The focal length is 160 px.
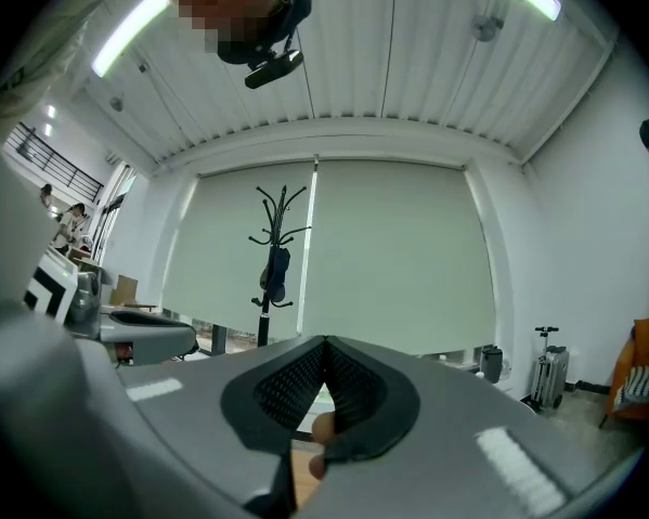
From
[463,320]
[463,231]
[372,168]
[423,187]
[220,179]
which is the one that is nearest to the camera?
[463,320]

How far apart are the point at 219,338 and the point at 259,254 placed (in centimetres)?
89.9

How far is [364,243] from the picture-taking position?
1319 mm

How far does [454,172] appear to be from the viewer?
1.400m

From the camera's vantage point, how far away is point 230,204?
161.3 centimetres

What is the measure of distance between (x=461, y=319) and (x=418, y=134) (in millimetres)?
1771

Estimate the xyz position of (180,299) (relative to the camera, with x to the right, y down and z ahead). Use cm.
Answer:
(-153.4, 43.8, 139.1)

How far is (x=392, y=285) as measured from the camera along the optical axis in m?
1.204

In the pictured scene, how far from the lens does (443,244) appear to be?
123.0 centimetres

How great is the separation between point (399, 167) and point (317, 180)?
87.3 centimetres

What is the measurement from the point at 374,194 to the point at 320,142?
812 millimetres

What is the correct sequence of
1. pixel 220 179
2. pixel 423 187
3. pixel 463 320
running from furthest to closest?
pixel 220 179
pixel 423 187
pixel 463 320

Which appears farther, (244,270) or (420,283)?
(244,270)

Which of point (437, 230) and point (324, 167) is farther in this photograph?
point (324, 167)

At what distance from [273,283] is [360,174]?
1.362 meters

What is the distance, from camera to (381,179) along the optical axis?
146.6 centimetres

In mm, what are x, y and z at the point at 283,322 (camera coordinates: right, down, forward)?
(-327, 500, 1235)

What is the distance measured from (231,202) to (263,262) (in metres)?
0.873

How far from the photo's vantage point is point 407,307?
3.759ft

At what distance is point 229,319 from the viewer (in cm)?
127.9

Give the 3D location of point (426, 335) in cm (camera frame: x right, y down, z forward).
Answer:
(77.5, 58.6, 106.8)

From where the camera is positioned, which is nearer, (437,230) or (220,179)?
(437,230)

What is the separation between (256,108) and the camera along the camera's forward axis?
1.287 m
